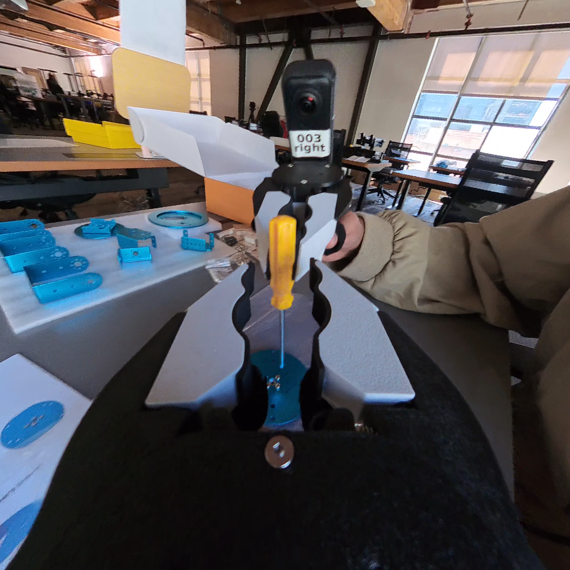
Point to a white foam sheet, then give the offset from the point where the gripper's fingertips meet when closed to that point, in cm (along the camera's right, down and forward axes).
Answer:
(101, 298), offset (-23.6, 3.2, 15.4)

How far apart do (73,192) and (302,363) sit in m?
1.229

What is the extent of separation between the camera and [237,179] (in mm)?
703

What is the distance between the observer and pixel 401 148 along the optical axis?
4239 mm

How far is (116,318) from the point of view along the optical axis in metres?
0.287

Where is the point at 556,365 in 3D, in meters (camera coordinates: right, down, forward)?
(0.279, 0.083, 0.246)

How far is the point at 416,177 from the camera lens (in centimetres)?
212.9

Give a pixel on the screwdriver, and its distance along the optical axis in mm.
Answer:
[282,256], 159 mm

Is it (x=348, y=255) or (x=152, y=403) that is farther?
(x=348, y=255)

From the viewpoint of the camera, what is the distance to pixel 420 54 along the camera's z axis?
15.191ft

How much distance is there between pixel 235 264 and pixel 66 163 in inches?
37.28

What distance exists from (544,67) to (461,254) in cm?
635.7

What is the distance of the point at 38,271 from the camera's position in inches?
12.21

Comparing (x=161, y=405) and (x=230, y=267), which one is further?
(x=230, y=267)

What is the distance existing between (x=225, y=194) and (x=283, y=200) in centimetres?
42.1

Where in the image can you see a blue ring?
(178,218)

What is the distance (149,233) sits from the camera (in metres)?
0.422

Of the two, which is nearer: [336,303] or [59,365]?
[336,303]

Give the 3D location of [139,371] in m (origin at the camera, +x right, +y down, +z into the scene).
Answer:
(-0.043, 0.025, 0.070)

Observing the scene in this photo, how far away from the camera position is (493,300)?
342 millimetres
